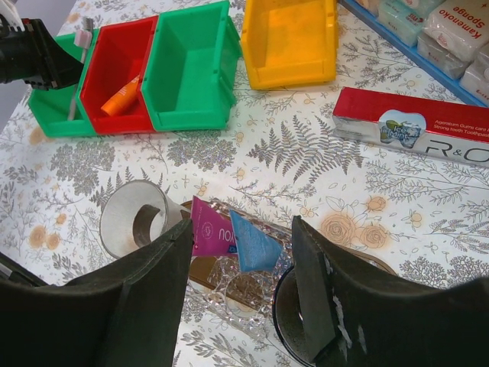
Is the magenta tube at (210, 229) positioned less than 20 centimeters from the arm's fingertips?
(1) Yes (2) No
1
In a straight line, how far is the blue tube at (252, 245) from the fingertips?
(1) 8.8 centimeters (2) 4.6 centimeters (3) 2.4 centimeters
1
